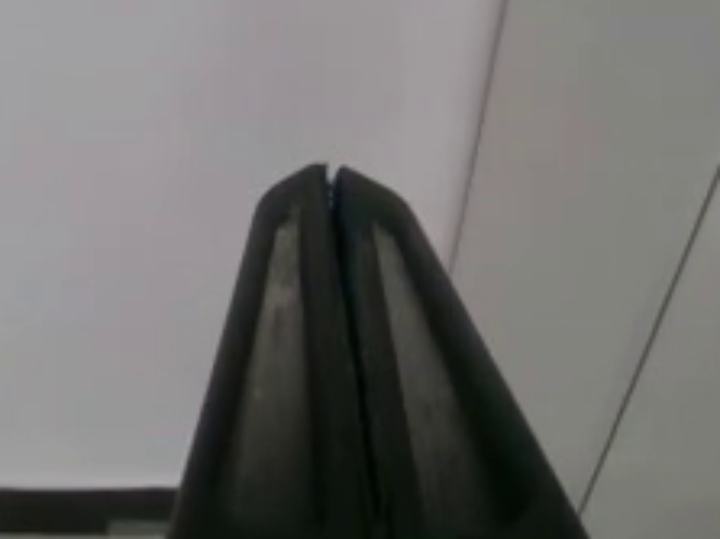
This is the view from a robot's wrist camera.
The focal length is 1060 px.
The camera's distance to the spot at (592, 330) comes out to 0.455 m.
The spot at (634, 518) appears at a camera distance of 0.488 m.
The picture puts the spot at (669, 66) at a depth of 0.374 m.
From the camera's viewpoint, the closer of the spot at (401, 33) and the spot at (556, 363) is the spot at (556, 363).
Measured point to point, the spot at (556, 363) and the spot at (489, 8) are 0.205 m apart.
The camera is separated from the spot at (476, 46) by 0.602 m.
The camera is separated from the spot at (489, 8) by 0.584 m.
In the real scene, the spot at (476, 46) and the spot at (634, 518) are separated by 0.270 m, point to point.
